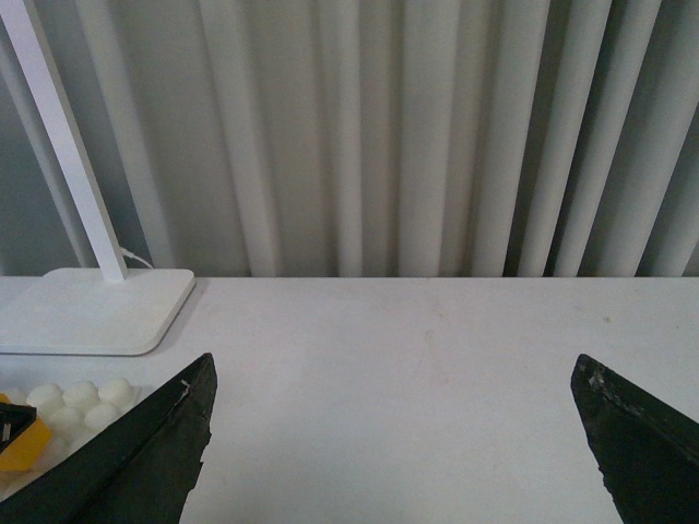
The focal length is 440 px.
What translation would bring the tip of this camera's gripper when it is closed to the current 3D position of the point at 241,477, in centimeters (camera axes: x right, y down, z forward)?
(-9.2, 14.2, 23.8)

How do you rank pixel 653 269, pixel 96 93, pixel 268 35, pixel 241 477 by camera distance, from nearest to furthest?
1. pixel 241 477
2. pixel 268 35
3. pixel 96 93
4. pixel 653 269

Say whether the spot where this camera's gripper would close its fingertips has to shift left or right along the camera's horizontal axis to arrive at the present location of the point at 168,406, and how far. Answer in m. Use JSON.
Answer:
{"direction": "left", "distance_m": 0.041}

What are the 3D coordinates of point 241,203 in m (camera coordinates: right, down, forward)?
(-0.146, -0.086, 0.588)

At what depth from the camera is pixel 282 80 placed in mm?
524

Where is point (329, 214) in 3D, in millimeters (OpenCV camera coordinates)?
(-29, -75, 616)

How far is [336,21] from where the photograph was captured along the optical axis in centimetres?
47.1

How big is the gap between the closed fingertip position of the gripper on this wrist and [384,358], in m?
0.365

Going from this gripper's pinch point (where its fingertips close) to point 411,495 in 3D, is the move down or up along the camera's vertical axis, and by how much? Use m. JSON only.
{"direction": "down", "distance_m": 0.148}

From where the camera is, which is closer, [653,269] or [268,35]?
[268,35]

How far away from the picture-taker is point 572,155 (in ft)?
1.733

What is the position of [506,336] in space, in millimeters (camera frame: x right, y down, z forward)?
(175, 78, 485)

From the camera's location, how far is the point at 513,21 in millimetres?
458

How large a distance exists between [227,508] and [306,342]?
0.641 ft

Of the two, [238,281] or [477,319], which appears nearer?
[477,319]

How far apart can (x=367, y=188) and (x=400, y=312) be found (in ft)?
0.559

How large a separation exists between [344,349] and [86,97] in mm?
447

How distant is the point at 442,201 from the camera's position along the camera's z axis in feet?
1.820

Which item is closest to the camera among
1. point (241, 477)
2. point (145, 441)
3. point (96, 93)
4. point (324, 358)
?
point (145, 441)

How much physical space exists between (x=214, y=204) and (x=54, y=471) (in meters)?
0.584

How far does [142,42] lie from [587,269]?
2.158 feet

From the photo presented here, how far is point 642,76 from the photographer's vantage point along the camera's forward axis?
492mm

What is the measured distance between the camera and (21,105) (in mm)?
514

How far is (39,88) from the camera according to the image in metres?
0.429

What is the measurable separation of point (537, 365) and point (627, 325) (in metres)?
0.143

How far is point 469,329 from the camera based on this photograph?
499 mm

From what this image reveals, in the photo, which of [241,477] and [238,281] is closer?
[241,477]
